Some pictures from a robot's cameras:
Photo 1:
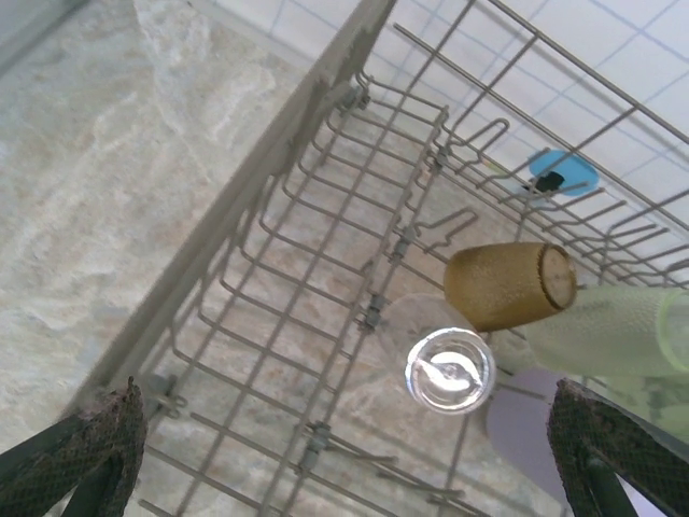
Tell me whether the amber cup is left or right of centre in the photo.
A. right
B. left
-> A
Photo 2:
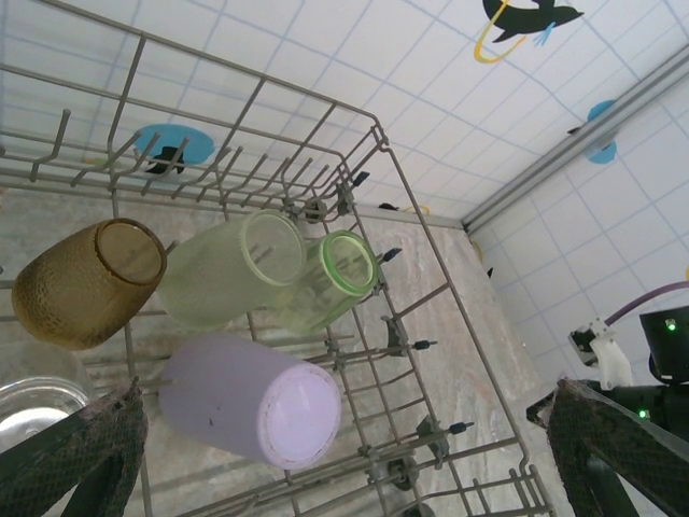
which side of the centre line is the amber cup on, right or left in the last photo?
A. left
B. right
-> A
